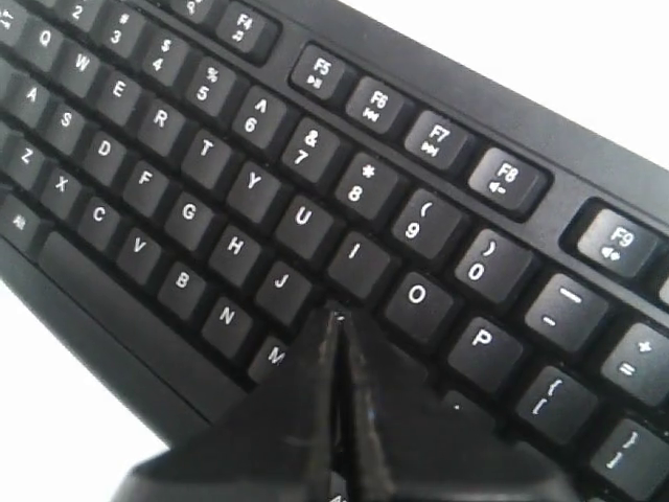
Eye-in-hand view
which of point x=601, y=282 and point x=42, y=303 does the camera see from farther away
Answer:
point x=42, y=303
which of point x=75, y=206 and point x=283, y=338 does the camera see from farther away
Answer:
point x=75, y=206
which of point x=325, y=250 and point x=138, y=314 does the camera see from farther away
Answer:
point x=138, y=314
Tell me how far into the scene point x=394, y=35 sits, measured from the camera. I need it in centimeters.
Answer:
13.9 centimeters
Length of the straight line joining point x=394, y=35 and point x=601, y=282 in centimeters?
Answer:
8.1 centimeters
